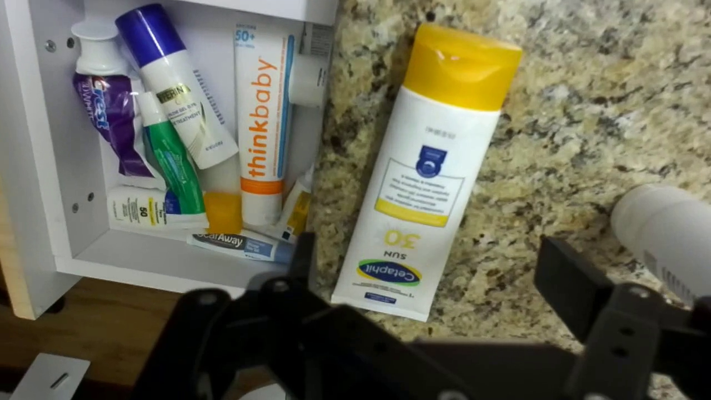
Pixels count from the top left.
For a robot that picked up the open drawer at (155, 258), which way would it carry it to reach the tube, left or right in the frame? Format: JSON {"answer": "right"}
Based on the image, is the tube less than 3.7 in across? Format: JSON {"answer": true}
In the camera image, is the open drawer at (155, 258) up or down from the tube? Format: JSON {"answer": "down"}
